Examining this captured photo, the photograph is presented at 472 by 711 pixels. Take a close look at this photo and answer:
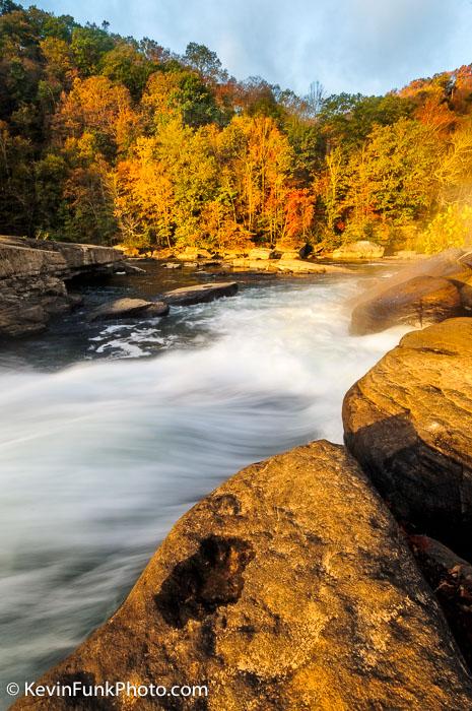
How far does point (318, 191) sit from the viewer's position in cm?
2941

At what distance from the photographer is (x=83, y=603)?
8.59ft

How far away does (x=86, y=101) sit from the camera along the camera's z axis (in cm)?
3944

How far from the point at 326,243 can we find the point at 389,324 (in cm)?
2224

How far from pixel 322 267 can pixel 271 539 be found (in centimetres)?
1971

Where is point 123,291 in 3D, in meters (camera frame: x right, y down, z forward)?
(-5.10, -2.92, 15.05)

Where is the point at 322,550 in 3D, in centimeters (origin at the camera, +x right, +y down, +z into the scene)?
(42, 94, 161)

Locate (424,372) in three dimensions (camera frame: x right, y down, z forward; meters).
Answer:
(1.96, 0.17, 3.45)

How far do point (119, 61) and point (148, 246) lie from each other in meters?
35.5

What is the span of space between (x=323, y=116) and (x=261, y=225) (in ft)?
50.4

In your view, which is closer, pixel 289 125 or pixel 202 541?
pixel 202 541

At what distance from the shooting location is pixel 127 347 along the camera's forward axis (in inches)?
344

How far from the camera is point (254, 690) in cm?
120

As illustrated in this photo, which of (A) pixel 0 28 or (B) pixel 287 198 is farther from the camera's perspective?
(A) pixel 0 28

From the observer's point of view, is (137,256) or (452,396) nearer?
(452,396)

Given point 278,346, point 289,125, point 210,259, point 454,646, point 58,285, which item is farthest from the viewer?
point 289,125

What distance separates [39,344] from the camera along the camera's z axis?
8734 mm

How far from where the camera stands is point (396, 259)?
76.5 ft

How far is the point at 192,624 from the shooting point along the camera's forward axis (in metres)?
1.45

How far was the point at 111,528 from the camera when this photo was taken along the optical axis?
3.31 meters

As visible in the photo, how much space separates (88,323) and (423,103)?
48.2m

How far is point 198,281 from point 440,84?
50.4 meters

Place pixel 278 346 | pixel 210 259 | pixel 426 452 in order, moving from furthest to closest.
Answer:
pixel 210 259
pixel 278 346
pixel 426 452
